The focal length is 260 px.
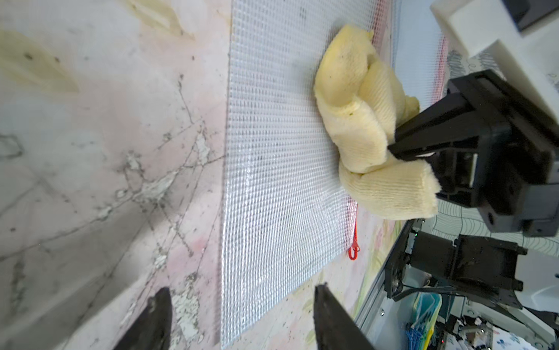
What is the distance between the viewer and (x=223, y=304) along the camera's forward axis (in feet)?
0.471

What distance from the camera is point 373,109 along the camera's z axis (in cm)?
18.2

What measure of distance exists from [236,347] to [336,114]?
0.485 ft

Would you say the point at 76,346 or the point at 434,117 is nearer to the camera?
the point at 76,346

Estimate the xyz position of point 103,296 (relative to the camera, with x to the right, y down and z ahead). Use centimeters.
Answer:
(-6.5, 4.2, 8.9)

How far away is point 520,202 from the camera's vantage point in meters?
0.170

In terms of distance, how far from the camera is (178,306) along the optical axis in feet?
0.388

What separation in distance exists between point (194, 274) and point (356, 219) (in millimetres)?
202

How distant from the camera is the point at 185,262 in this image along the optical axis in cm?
11.7

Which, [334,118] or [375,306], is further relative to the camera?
[375,306]

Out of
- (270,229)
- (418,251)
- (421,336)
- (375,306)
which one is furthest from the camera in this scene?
(421,336)

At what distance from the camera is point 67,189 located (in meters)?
0.073

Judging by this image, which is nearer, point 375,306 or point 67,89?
point 67,89

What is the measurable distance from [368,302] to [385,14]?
0.330 metres

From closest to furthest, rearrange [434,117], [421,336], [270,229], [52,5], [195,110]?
[52,5] < [195,110] < [270,229] < [434,117] < [421,336]

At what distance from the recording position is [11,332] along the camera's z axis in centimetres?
6.9

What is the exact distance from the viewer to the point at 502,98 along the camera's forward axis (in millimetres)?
188

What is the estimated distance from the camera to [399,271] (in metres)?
0.451

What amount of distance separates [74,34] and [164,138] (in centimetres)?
4.2

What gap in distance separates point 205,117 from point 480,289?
463mm

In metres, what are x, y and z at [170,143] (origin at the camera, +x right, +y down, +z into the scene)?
(-0.045, -0.012, 0.098)

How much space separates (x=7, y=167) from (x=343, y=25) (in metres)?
0.198

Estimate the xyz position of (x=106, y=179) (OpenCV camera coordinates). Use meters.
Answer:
(-0.060, 0.002, 0.081)
